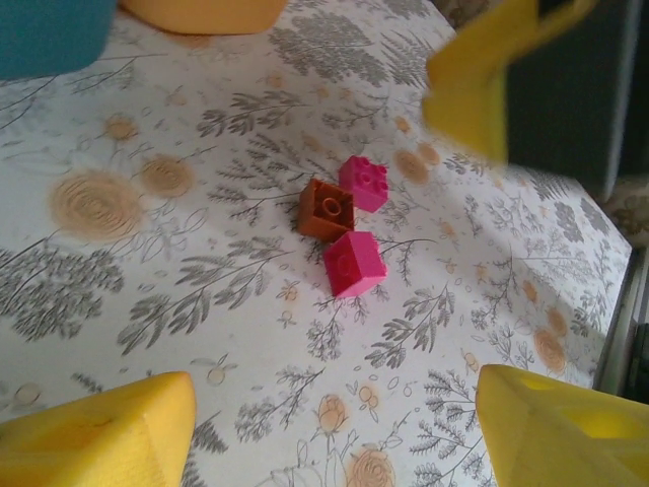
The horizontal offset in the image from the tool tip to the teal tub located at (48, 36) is 14 cm to the left.
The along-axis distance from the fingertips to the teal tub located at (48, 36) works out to 14 cm.
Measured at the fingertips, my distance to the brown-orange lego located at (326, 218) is 17 cm.
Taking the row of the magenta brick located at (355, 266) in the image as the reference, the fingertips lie below it.
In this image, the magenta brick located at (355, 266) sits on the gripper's right.
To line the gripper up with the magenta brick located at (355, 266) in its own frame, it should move 1 cm to the right and 4 cm down.
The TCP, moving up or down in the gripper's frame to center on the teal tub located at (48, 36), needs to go 8 cm up.
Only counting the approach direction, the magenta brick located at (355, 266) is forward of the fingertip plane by 13 cm.
